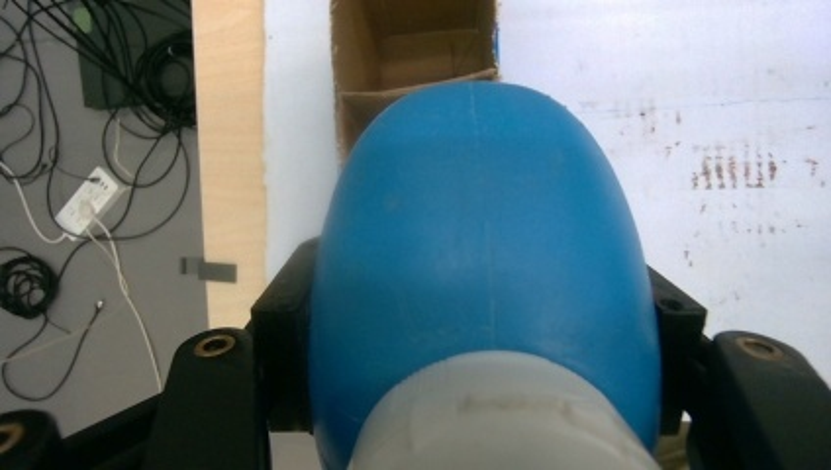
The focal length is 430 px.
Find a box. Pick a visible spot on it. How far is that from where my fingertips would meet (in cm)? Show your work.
Where the fingertips would meet: pixel (452, 263), depth ≈ 11.4 cm
Box: pixel (410, 44), depth ≈ 40.6 cm
Ahead = object depth − fingertip depth = 40.6 − 11.4 = 29.2 cm
Right of the fingertips ≈ -1.5 cm
Down from the fingertips ≈ -19.1 cm
Total distance = √(ahead² + right² + down²) = √(29.2² + (-1.5)² + (-19.1)²) = 34.9 cm
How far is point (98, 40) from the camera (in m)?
1.08
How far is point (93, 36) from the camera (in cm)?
108.5
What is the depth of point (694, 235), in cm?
39.4
